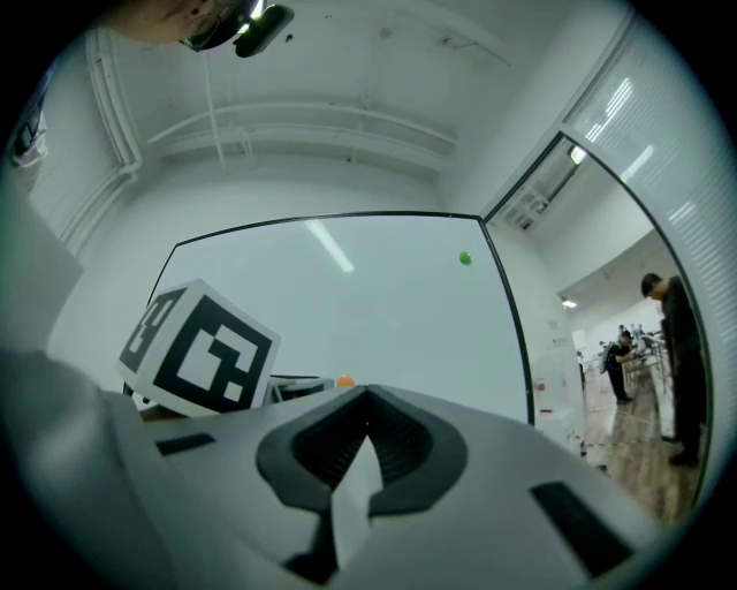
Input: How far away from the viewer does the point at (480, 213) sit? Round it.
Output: about 116 cm
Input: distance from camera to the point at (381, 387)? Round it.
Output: about 10 cm
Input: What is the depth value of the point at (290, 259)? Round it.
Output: about 40 cm
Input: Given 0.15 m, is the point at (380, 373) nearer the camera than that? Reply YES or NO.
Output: NO
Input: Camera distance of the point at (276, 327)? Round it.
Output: about 33 cm
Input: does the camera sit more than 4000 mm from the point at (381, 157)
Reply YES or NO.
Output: NO
